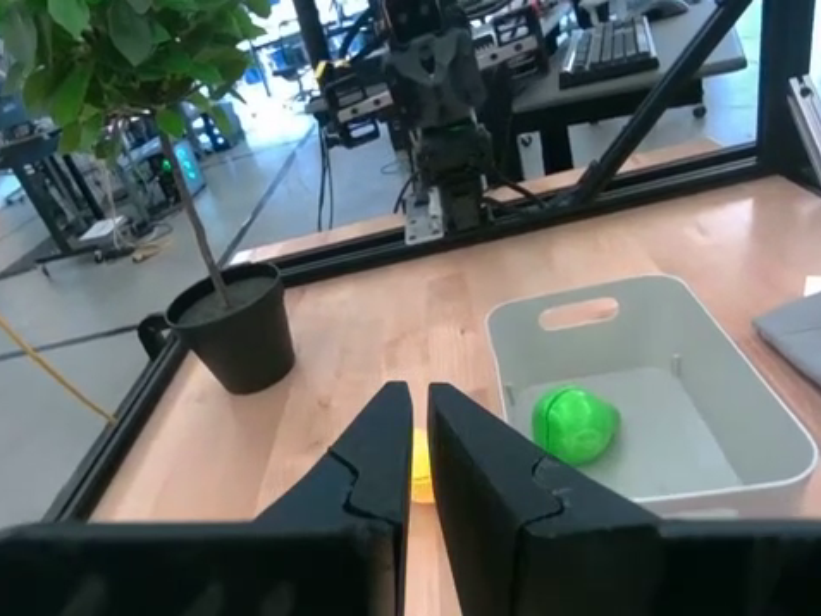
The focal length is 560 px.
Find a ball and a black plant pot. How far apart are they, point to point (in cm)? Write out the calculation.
Ball: pixel (575, 420), depth ≈ 36.2 cm
Black plant pot: pixel (238, 334), depth ≈ 51.4 cm
Difference across the image ≈ 26.1 cm
Depth difference = 51.4 - 36.2 = 15.2 cm
Straight-line distance = √(difference across the image² + depth difference²) = √(26.1² + 15.2²) = 30.2 cm
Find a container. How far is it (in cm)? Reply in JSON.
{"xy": [713, 453], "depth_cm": 35.3}
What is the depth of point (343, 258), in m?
0.753
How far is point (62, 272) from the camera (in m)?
4.362
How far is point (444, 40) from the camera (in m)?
0.439
